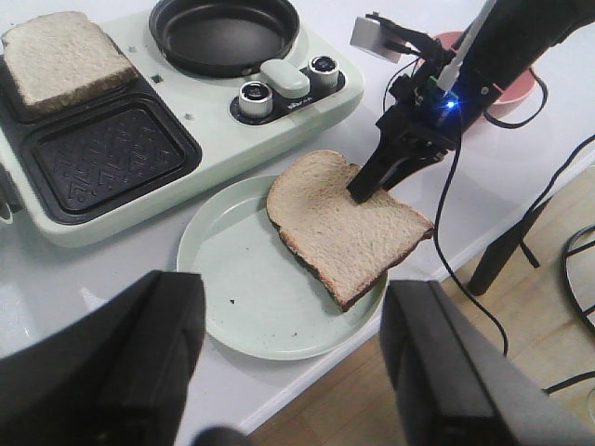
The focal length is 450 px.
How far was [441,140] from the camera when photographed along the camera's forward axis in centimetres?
36.4

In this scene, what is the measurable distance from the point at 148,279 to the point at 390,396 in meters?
1.120

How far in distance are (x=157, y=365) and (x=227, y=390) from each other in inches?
11.79

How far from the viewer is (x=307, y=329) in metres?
0.381

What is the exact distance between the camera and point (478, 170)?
0.505 meters

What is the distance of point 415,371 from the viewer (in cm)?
8.7

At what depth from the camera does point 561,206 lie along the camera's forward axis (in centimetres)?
138.0

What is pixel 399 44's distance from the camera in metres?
0.370

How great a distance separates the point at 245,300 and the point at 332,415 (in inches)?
31.50

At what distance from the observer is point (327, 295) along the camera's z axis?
1.315ft

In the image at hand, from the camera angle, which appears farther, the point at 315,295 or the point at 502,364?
the point at 315,295

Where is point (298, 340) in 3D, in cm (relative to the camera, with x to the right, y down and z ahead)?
(0.1, 11.4, 37.5)

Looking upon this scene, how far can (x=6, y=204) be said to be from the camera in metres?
0.350

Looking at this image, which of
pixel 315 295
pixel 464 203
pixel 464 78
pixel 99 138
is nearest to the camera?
pixel 464 78

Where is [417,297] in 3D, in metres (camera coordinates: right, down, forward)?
(0.027, 0.022, 0.105)

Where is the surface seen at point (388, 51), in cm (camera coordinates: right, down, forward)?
(7.4, -12.5, 37.8)

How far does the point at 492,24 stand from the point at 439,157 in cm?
11.0

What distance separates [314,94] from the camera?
0.474m

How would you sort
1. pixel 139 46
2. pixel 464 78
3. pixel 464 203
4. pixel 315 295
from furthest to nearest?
pixel 139 46 → pixel 464 203 → pixel 315 295 → pixel 464 78

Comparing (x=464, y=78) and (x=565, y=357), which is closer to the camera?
(x=464, y=78)

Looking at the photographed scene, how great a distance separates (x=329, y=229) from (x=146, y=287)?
1.032ft

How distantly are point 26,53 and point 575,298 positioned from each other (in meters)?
1.284

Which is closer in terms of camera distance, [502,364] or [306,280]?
[502,364]
